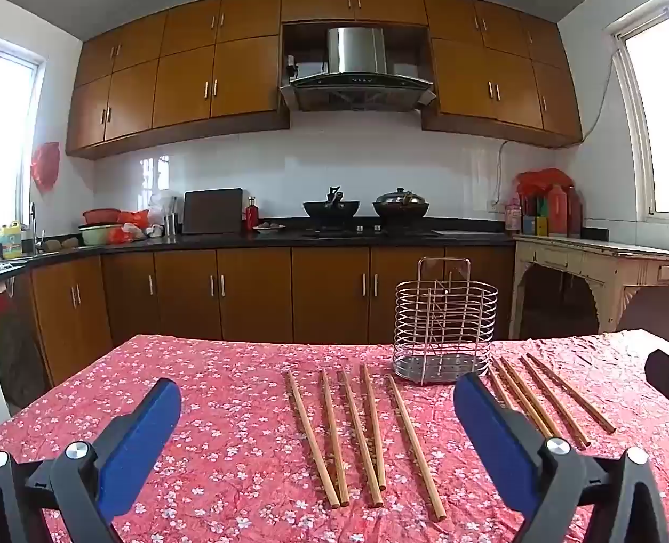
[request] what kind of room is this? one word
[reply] Kitchen
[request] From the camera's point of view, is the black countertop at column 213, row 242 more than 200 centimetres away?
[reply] no
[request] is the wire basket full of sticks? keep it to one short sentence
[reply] No, the basket is empty.
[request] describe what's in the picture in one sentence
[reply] Two gripper fingers with blue pads reach over a table with a pink floral cloth, holding wooden sticks and a metal wire basket, with brown cabinets and a stove behind.
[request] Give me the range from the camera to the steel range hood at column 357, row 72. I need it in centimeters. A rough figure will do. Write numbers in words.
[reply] one hundred sixty-six centimetres
